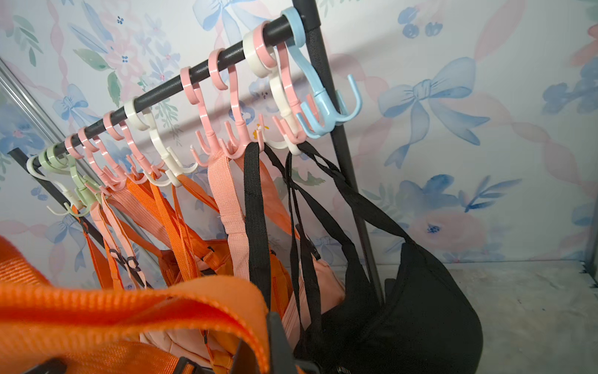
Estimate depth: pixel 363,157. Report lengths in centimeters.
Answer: It's about 55.1 cm away.
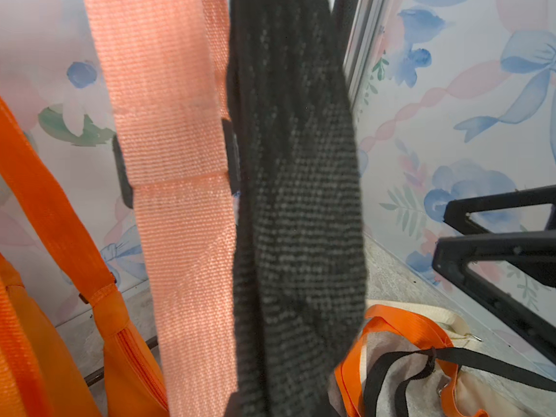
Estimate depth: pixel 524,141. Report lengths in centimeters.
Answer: It's about 51.2 cm away.
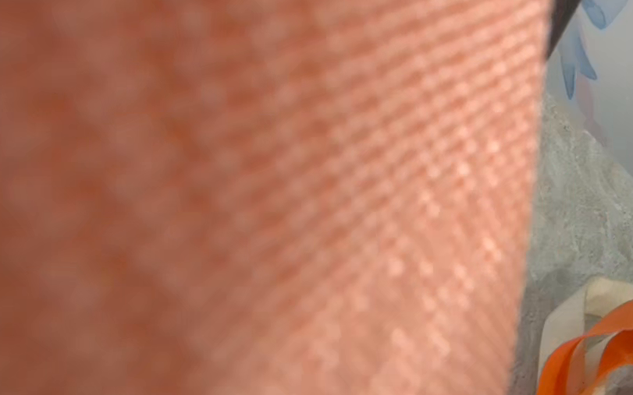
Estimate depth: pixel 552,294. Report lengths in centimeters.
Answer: It's about 41.2 cm away.
